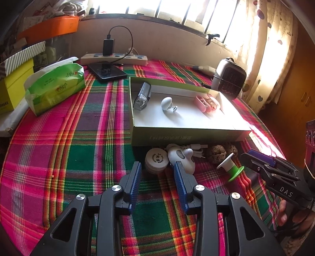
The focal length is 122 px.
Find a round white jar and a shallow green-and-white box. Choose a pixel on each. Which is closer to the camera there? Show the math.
Round white jar: pixel (156, 162), depth ≈ 13.1 cm
Shallow green-and-white box: pixel (177, 135), depth ≈ 15.5 cm
Comparison: 13.1 < 15.5
Answer: round white jar
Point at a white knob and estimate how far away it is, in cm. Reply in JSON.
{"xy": [167, 103], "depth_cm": 21.0}
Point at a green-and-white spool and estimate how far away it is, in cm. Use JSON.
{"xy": [230, 167], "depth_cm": 14.3}
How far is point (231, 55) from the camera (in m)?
0.545
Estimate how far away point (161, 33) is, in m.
0.433
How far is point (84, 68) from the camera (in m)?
0.302
